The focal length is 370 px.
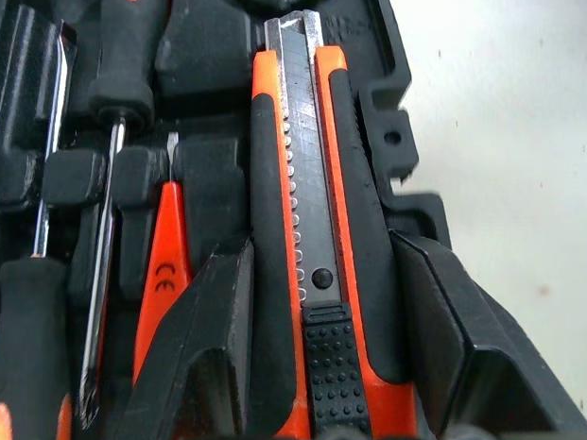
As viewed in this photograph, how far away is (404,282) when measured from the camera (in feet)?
0.276

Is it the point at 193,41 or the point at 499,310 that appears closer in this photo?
the point at 499,310

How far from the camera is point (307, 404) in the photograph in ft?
0.256

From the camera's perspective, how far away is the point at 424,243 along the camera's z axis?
0.272ft

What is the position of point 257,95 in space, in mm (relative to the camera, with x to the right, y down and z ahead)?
(-10, -35, 106)

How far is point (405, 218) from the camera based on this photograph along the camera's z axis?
0.108 m

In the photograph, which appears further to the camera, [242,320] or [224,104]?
[224,104]

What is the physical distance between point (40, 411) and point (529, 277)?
13.9 centimetres

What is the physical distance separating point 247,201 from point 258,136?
20 mm

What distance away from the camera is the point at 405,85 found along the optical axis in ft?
0.380

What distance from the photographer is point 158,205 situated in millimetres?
108

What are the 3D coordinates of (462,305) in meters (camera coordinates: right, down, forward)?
(0.029, 0.015, 0.063)

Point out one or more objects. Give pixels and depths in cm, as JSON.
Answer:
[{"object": "small tester screwdriver", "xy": [162, 279], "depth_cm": 9.8}, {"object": "utility knife", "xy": [317, 269], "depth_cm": 9.0}]

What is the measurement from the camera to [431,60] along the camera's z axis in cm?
14.4

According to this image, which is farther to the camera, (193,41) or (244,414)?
(193,41)

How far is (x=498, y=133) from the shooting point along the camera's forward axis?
13.2 cm

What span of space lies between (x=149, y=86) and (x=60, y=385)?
9.2 centimetres
